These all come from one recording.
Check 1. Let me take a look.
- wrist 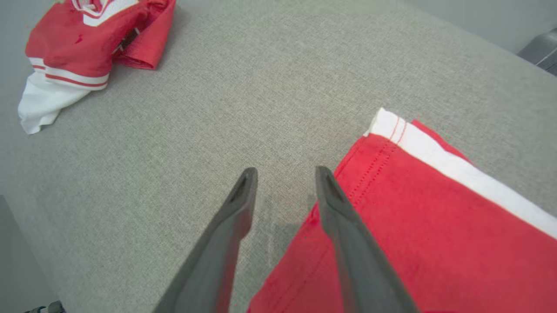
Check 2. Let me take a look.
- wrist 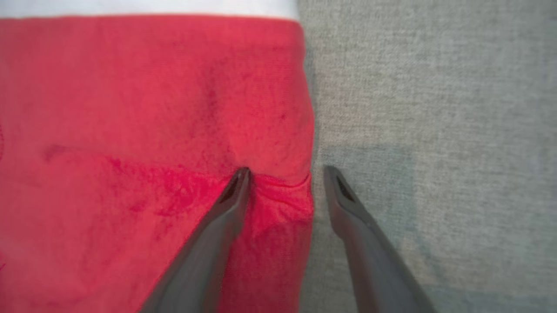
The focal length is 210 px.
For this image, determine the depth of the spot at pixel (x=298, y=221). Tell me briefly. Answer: I'd estimate 9.6 centimetres.
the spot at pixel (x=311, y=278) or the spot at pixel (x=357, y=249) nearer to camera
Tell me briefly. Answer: The spot at pixel (x=357, y=249) is closer.
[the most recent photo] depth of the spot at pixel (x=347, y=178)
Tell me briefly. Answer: It's about 9.2 centimetres away.
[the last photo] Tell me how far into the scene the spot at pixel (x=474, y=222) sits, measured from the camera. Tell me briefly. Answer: Around 8.0 centimetres.
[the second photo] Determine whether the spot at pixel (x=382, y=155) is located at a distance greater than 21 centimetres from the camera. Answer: no
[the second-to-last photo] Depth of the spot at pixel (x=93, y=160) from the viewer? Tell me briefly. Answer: That's 21.3 centimetres.
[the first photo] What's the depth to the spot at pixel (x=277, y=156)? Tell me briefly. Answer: The spot at pixel (x=277, y=156) sits about 18.3 centimetres away.
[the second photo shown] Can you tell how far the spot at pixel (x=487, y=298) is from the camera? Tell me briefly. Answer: It's roughly 7.8 centimetres from the lens.
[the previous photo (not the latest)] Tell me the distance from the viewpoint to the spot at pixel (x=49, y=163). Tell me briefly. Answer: I'd estimate 22.6 centimetres.
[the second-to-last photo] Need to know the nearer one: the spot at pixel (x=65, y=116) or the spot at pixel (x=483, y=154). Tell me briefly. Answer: The spot at pixel (x=483, y=154) sits closer.
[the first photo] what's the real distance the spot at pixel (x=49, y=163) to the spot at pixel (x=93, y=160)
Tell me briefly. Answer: Just about 6.6 centimetres.
